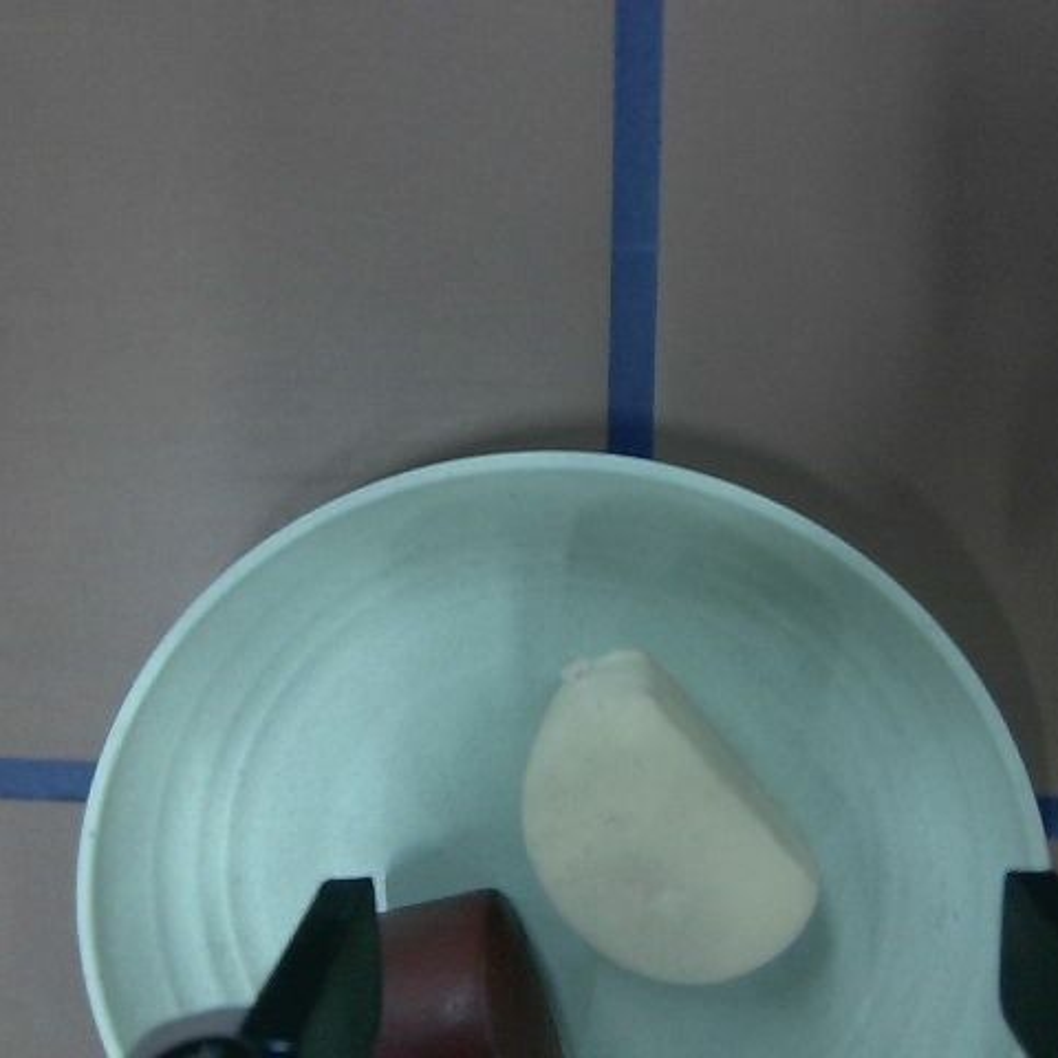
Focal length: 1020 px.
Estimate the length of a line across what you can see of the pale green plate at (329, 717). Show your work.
Physical size ~ 18.1 cm
Edge pixels: (105, 752), (1017, 757)
Size in pixels = sqrt((1017 - 105)**2 + (757 - 752)**2) = 912 px
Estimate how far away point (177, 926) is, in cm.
22.6
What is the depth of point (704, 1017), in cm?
23.4
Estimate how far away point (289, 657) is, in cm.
22.1
